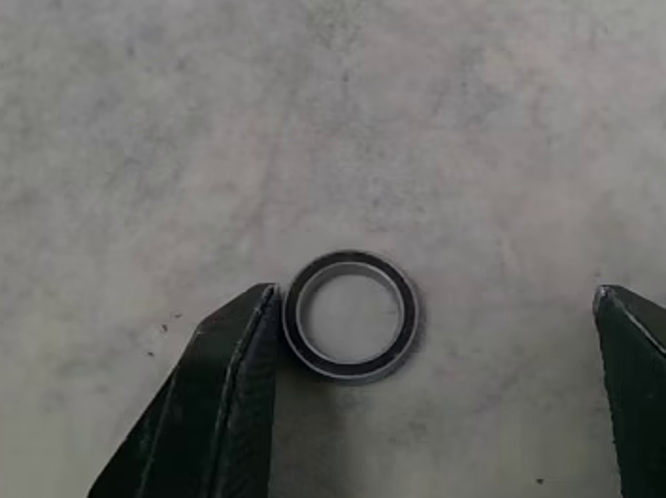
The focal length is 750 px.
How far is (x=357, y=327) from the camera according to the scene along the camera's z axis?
0.353ft

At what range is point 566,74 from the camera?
126 millimetres

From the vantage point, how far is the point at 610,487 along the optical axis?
3.82 inches

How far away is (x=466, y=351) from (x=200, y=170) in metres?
0.05

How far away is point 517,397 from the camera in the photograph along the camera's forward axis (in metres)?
0.10

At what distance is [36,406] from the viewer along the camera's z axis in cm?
10.5

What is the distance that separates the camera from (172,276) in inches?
4.44

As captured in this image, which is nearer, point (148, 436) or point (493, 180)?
point (148, 436)

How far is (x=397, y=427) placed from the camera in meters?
0.10

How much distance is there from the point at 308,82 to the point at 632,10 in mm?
61

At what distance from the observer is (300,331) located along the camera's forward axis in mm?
107

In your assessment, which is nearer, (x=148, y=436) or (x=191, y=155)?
(x=148, y=436)

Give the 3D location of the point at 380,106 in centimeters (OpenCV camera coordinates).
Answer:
(0.8, -2.4, 12.5)

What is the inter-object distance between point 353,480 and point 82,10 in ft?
0.32

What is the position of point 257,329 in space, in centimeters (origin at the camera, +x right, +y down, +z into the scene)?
(-0.9, 0.9, 8.8)

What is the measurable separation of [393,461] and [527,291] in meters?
0.03
